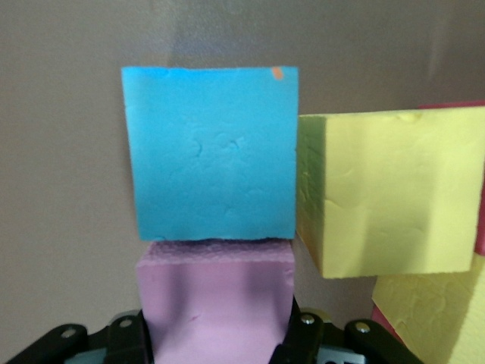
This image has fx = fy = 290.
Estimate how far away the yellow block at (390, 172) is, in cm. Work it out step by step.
Actual size ≈ 6.0 cm
Edges: (388, 111), (395, 273)
Apparent size = √((395 - 388)² + (273 - 111)²) = 162 px
Depth = focal length × actual size / apparent size = 290 × 6.0 / 162 = 10.7 cm
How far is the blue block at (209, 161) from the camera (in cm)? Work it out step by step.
Actual size ≈ 5.6 cm
Edges: (209, 70), (209, 237)
Apparent size = 237 - 70 = 167 px
Depth = focal length × actual size / apparent size = 290 × 5.6 / 167 = 9.7 cm
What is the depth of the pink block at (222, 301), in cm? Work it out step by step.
Actual size ≈ 5.6 cm
Edges: (141, 301), (292, 301)
Apparent size = 292 - 141 = 151 px
Depth = focal length × actual size / apparent size = 290 × 5.6 / 151 = 10.8 cm
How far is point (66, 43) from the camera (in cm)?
14.8
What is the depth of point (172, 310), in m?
0.109
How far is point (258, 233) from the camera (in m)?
0.104
